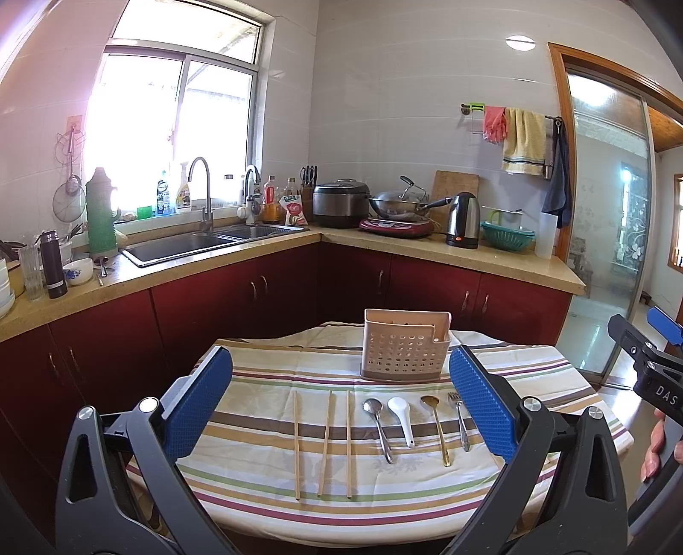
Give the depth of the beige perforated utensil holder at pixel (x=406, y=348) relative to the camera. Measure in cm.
50.6 centimetres.
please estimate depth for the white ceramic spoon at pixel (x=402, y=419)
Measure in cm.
41.4 centimetres.
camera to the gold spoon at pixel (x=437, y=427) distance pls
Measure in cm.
40.2 centimetres.
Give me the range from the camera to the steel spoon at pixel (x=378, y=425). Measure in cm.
41.3 centimetres.
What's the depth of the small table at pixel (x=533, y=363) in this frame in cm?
55.7 centimetres.
